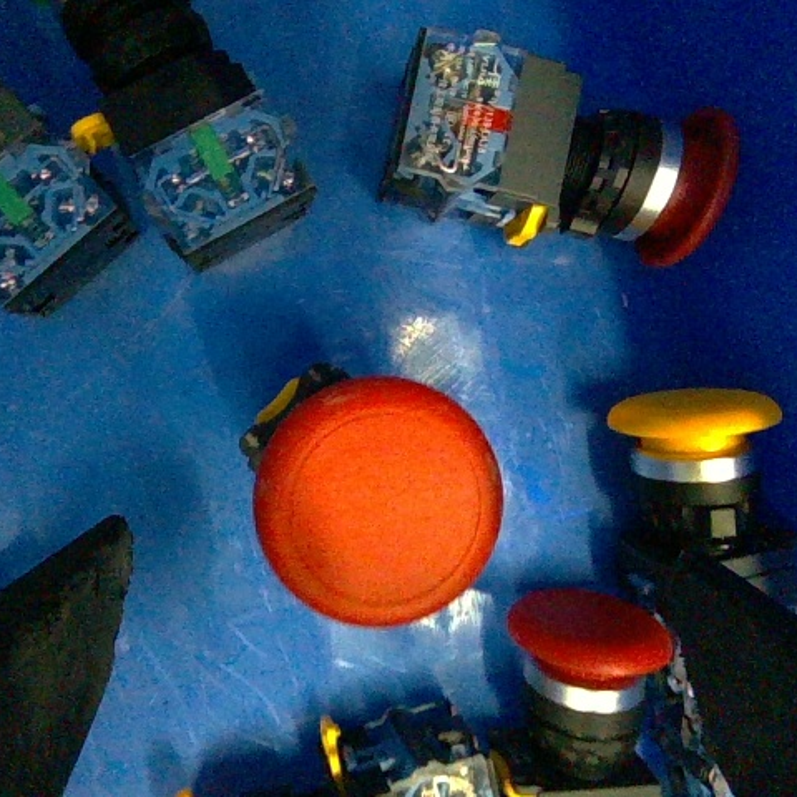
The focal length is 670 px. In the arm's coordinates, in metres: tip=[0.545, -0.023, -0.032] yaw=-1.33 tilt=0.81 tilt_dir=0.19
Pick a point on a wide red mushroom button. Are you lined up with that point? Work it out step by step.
Wide red mushroom button: pixel (377, 498)
Spot straight below the gripper: (399, 545)
Error right in the image ≈ -0.004 m
Error up in the image ≈ 0.006 m
Image right, in the arm's axes = (cos(yaw), sin(yaw)) = (cos(-1.33), sin(-1.33)) = (0.238, -0.971)
Image up, in the arm's axes = (-sin(yaw), cos(yaw)) = (0.971, 0.238)
Move = error right · image right + error up · image up = -0.004 · (0.238, -0.971) + 0.006 · (0.971, 0.238) = (0.005, 0.005) m
Goal = tip + move = (0.545, -0.023) + (0.005, 0.005) = (0.550, -0.018) m
Length of the move = √(0.005² + 0.005²) = 0.007 m
Lined up (within 0.02 m)? 0.007 < 0.02, so yes
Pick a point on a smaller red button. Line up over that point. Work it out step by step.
Smaller red button: pixel (588, 640)
Spot straight below the gripper: (399, 545)
Error right in the image ≈ 0.053 m
Error up in the image ≈ -0.016 m
Image right, in the arm's axes = (cos(yaw), sin(yaw)) = (cos(-1.33), sin(-1.33)) = (0.238, -0.971)
Image up, in the arm's axes = (-sin(yaw), cos(yaw)) = (0.971, 0.238)
Move = error right · image right + error up · image up = 0.053 · (0.238, -0.971) + (-0.016) · (0.971, 0.238) = (-0.003, -0.055) m
Goal = tip + move = (0.545, -0.023) + (-0.003, -0.055) = (0.542, -0.078) m
Length of the move = √((-0.003)² + (-0.055)²) = 0.055 m
Lined up before the move (within 0.02 m)? 0.055 ≥ 0.02, so no
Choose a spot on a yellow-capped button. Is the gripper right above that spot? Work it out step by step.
Yellow-capped button: pixel (693, 424)
Spot straight below the gripper: (399, 545)
Error right in the image ≈ 0.075 m
Error up in the image ≈ 0.032 m
Image right, in the arm's axes = (cos(yaw), sin(yaw)) = (cos(-1.33), sin(-1.33)) = (0.238, -0.971)
Image up, in the arm's axes = (-sin(yaw), cos(yaw)) = (0.971, 0.238)
Move = error right · image right + error up · image up = 0.075 · (0.238, -0.971) + 0.032 · (0.971, 0.238) = (0.049, -0.065) m
Goal = tip + move = (0.545, -0.023) + (0.049, -0.065) = (0.594, -0.088) m
Length of the move = √(0.049² + (-0.065)²) = 0.081 m
Lined up (within 0.02 m)? 0.081 ≥ 0.02, so no
